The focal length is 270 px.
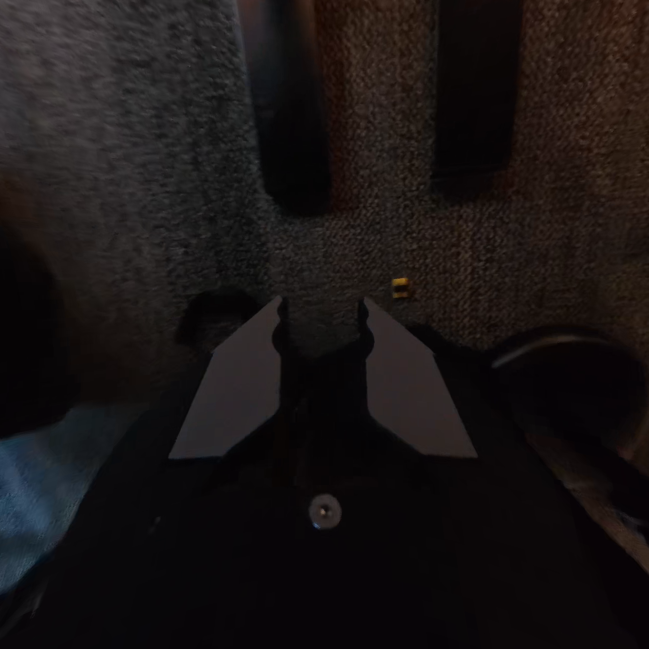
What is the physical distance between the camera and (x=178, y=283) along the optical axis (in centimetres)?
36.4

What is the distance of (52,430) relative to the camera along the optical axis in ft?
1.457

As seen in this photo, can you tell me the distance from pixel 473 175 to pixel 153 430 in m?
0.373

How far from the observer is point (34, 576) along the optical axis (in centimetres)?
34.5

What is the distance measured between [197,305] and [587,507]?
0.620 m

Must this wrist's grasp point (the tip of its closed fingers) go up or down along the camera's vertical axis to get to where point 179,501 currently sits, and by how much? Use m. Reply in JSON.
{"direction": "down", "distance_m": 0.050}

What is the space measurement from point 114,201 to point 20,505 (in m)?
0.585

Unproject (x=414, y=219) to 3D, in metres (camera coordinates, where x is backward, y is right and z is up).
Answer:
(-0.325, 0.107, 0.125)

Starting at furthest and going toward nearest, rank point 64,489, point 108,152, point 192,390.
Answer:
1. point 64,489
2. point 108,152
3. point 192,390

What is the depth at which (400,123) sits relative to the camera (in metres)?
0.298

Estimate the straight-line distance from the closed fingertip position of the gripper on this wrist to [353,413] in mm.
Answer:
231

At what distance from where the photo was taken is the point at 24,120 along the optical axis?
1.049ft

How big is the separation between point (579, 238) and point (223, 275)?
1.420 ft

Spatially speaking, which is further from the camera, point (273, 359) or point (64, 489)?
point (64, 489)

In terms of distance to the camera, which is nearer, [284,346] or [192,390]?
[192,390]

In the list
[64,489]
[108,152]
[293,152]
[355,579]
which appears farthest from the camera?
[64,489]

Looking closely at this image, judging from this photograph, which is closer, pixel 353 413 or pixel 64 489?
pixel 353 413

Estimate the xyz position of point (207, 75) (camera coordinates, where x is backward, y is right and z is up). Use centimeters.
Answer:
(-29.7, -12.7, 27.2)

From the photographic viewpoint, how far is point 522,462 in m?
0.062

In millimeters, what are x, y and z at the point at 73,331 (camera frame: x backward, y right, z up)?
(-391, -361, -9)

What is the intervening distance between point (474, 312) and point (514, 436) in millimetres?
320

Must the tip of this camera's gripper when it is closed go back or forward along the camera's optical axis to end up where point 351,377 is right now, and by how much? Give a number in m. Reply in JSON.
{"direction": "forward", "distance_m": 0.190}

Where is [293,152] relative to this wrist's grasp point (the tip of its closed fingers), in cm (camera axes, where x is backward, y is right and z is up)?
(-13.9, -3.3, 17.0)

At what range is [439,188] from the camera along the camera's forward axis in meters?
0.313

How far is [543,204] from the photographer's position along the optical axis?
310 millimetres

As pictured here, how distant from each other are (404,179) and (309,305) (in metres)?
0.187

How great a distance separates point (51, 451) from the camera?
0.456 m
